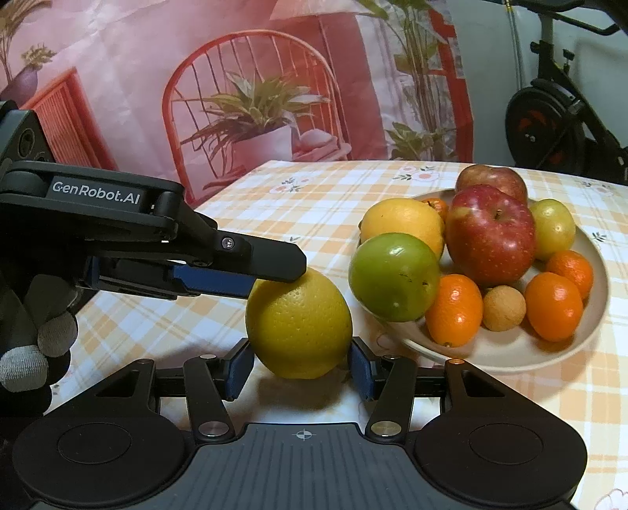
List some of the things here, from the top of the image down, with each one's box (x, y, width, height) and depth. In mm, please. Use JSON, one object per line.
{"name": "red apple", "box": [455, 164, 73, 41], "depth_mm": 175}
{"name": "red apple", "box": [445, 184, 91, 103], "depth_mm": 138}
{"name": "white round plate", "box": [384, 189, 226, 184], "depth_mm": 130}
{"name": "small orange fruit", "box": [421, 197, 28, 25], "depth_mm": 220}
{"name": "green round fruit", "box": [349, 233, 91, 89], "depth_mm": 132}
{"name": "small orange fruit", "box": [425, 274, 58, 73], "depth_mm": 137}
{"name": "small brown round fruit", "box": [483, 285, 43, 47], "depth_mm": 133}

